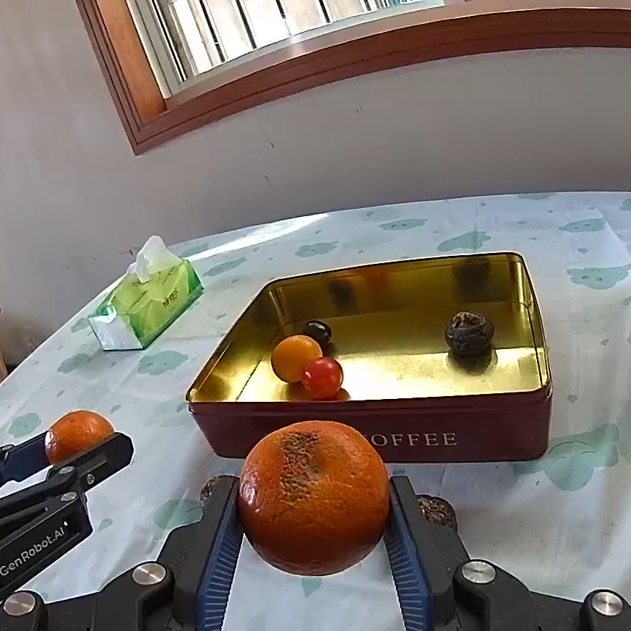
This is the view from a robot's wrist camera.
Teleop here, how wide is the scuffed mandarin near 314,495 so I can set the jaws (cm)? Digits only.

4

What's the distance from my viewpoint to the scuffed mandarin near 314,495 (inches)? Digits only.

4

